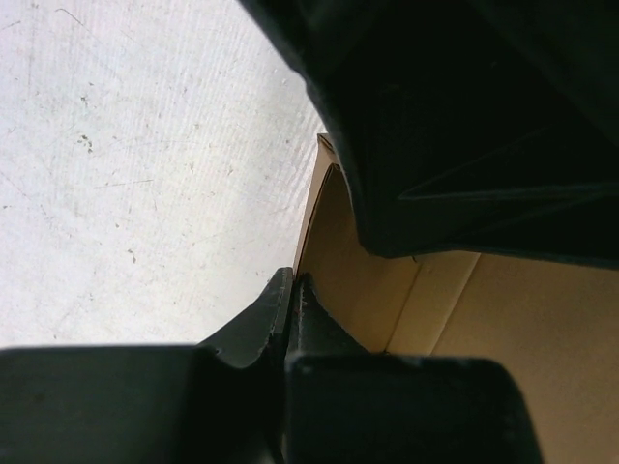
Question: Work out how far the surface at 17,111 is from the camera's viewpoint.
Answer: 0.249 m

Question: Compare the depth of the surface at 391,193 and the surface at 223,40. Which is farther?
Answer: the surface at 223,40

Question: Order the surface at 250,325 and the surface at 185,301 by distance to the camera: which is closest?
Answer: the surface at 250,325

Question: distance from camera to the surface at 69,251?
Answer: 0.277 m

Question: I need to know: is the surface at 151,252 over 0.4 m from the camera? Yes or no?
Answer: no

